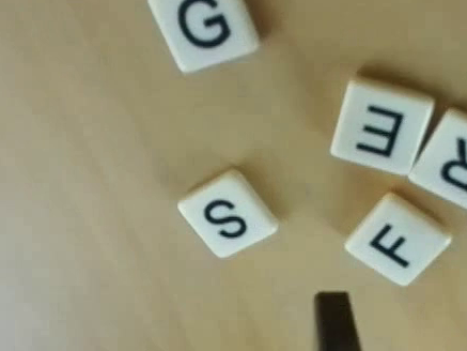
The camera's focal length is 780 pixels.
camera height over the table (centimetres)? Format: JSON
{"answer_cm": 15.9}

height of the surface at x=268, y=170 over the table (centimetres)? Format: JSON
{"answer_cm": 0.0}

